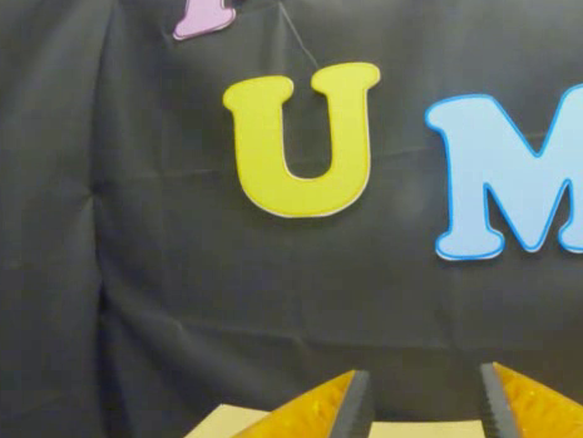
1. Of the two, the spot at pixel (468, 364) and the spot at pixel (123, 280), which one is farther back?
spot at pixel (123, 280)
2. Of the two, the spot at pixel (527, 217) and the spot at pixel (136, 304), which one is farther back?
spot at pixel (136, 304)
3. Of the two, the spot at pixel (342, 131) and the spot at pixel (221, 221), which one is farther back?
spot at pixel (221, 221)
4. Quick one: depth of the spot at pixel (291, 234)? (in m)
0.928
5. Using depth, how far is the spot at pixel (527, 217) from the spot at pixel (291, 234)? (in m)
0.521
